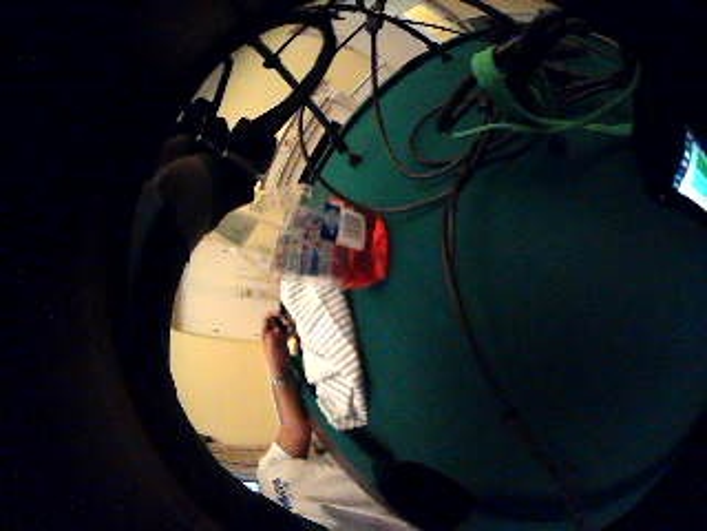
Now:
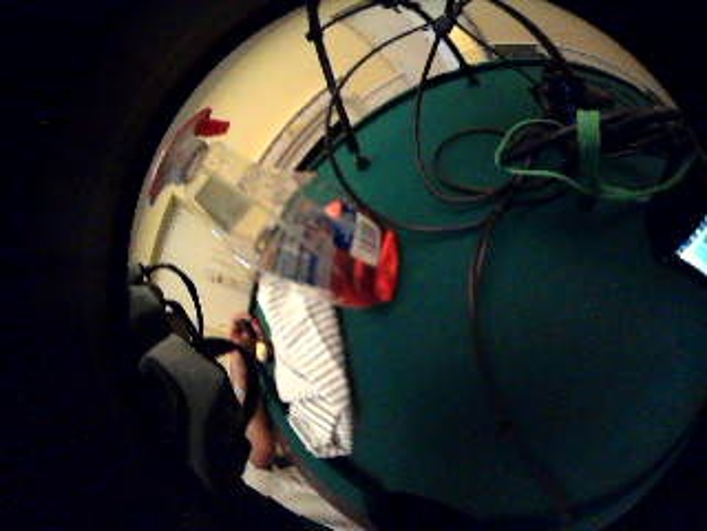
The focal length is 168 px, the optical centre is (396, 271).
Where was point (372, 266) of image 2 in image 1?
[360, 251]
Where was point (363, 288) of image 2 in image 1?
[357, 271]
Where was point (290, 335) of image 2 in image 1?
[309, 321]
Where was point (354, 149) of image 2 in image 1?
[344, 149]
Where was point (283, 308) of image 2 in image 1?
[302, 300]
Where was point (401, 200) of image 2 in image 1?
[388, 186]
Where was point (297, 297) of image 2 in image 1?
[312, 288]
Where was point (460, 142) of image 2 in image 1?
[433, 120]
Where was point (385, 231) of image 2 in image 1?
[372, 217]
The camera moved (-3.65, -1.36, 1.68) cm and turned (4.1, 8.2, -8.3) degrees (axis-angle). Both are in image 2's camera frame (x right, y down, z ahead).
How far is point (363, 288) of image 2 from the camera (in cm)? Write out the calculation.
In image 1: (357, 271)
Lens distortion: small
Corrected for the turn = (357, 271) rotated by (-4.1, -8.2, 8.3) degrees = (330, 276)
Disparity in x = 330 - 363 = -33 px
Pixels from centre = 330 - 396 = -66 px
Depth = (focal length * move right - pixels from centre * move ahead) / disparity = (168 * (-3.65) - (-66) * 1.68) / (-33) = (-613.2 - (-110.88)) / (-33) = -502.32 / (-33) = 15.2 cm
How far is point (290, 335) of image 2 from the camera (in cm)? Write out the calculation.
In image 1: (309, 321)
Lens distortion: too large to triangulate
Depth ≈ 19.3 cm
